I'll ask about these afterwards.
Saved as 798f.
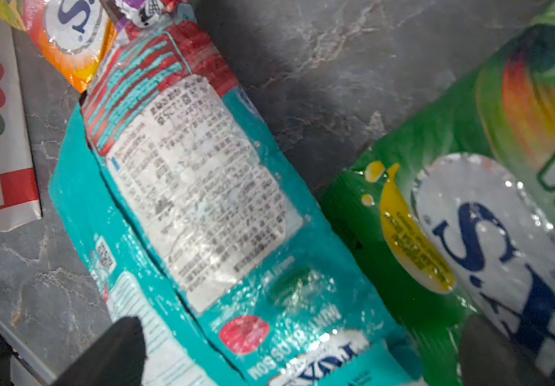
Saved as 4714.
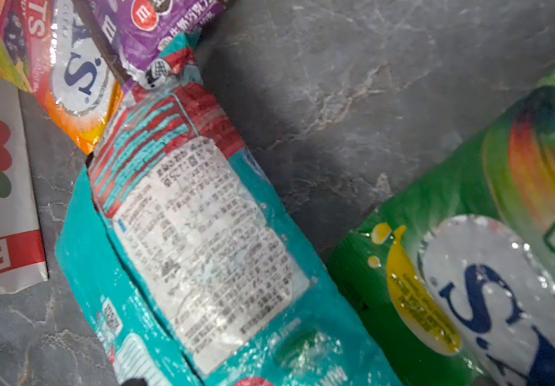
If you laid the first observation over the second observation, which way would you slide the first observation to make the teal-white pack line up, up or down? down
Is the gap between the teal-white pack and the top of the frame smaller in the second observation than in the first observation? no
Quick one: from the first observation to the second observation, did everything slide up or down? down
